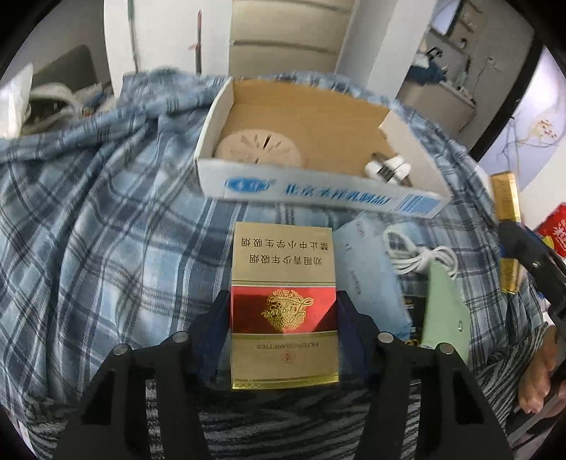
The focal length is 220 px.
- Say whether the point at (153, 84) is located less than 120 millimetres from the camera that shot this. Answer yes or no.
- no
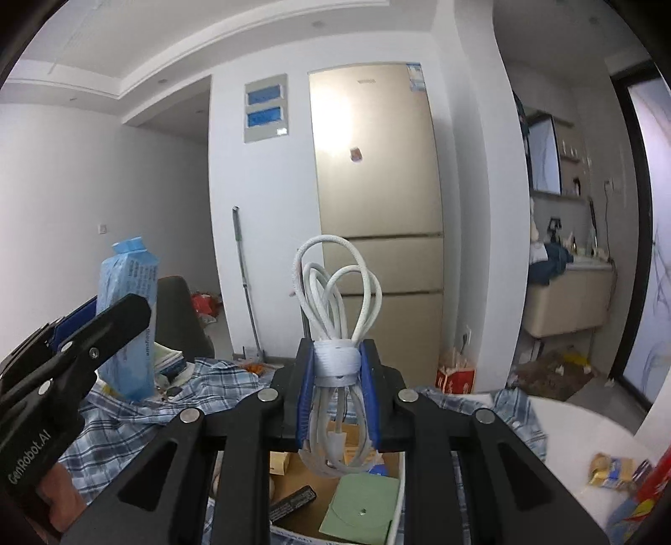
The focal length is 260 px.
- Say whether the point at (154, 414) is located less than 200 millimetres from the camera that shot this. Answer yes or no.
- no
